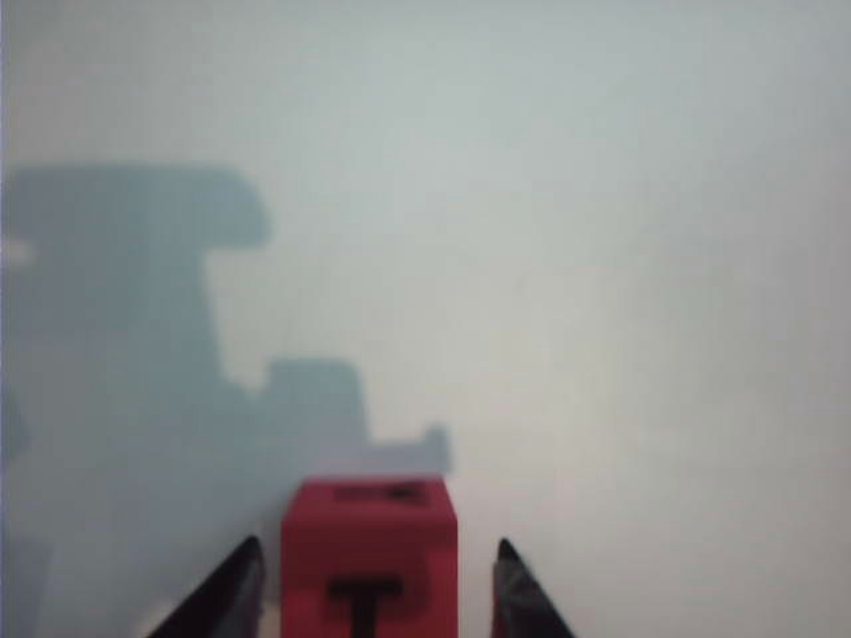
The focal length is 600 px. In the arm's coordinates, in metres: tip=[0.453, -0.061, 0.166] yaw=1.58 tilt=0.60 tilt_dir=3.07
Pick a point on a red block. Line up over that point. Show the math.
Red block: pixel (367, 544)
Spot straight below the gripper: (390, 455)
Error right in the picture: about -0.005 m
Error up in the picture: about -0.018 m
Picture right, in the arm's axes = (cos(yaw), sin(yaw)) = (cos(1.58), sin(1.58)) = (-0.009, 1.000)
Picture up, in the arm's axes = (-sin(yaw), cos(yaw)) = (-1.000, -0.009)
Move = error right * picture right + error up * picture up = -0.005 * (-0.009, 1.000) + (-0.018) * (-1.000, -0.009) = (0.018, -0.005) m
Goal = tip + move = (0.453, -0.061) + (0.018, -0.005) = (0.471, -0.066) m
Distance to move = sqrt(0.018^2 + (-0.005)^2) = 0.019 m
Lined up already (within 0.02 m)? 0.019 < 0.02, so yes
